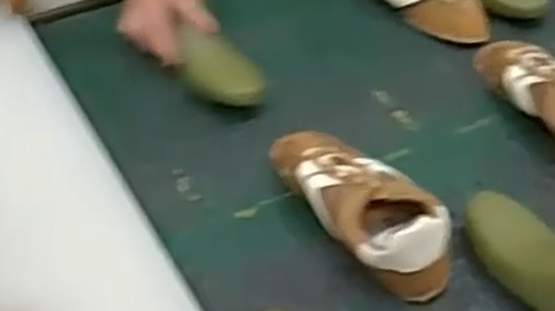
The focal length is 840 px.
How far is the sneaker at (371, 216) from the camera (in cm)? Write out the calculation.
Opposite edges: (283, 135), (446, 287)
Physical size across the view ~ 21.8 cm
Size in pixels = sqrt((446 - 283)**2 + (287 - 135)**2) = 223 px
Depth = focal length * physical size / size in pixels = 840 * 21.8 / 223 = 82.1 cm
